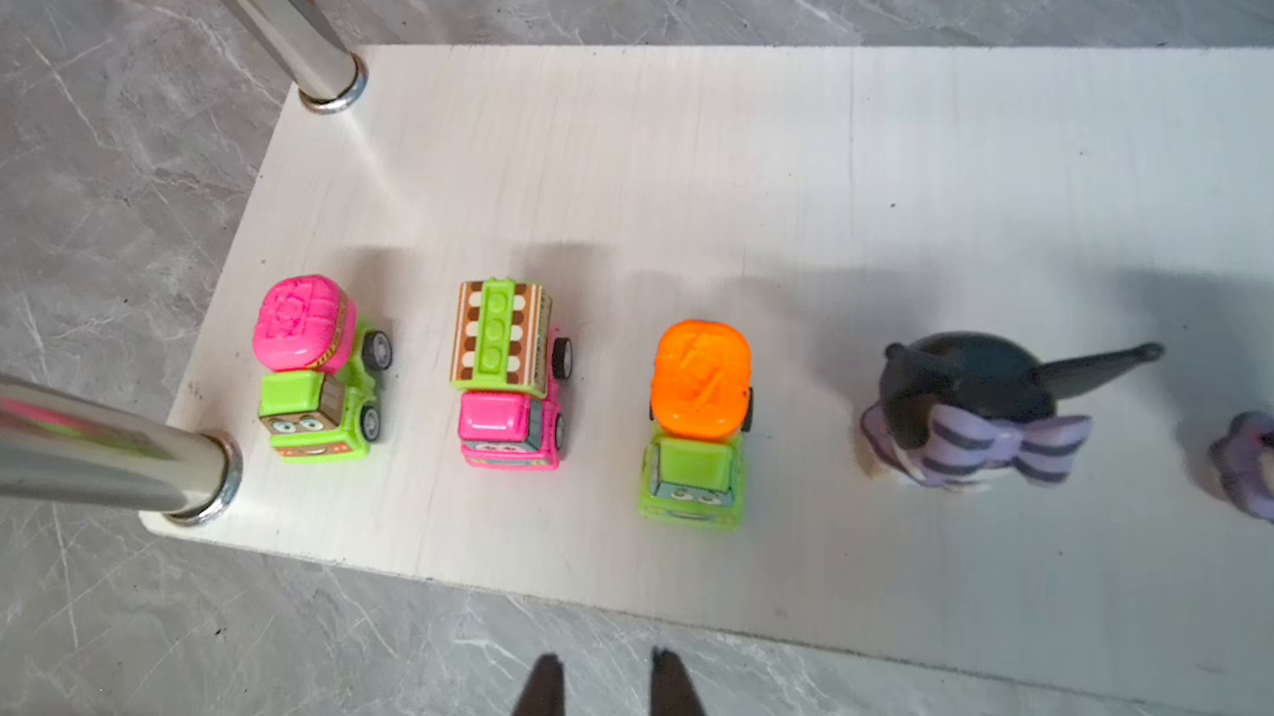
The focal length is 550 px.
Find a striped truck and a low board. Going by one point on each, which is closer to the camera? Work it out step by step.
Striped truck: pixel (510, 378), depth: about 14.9 cm
Low board: pixel (774, 185), depth: about 19.6 cm
Comparison: 14.9 < 19.6
Closer: striped truck
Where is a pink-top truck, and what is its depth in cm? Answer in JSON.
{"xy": [313, 374], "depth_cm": 16.2}
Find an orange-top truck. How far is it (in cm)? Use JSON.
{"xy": [696, 419], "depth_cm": 14.2}
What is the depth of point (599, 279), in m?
0.193
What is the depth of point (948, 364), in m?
0.122
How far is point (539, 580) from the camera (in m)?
0.165
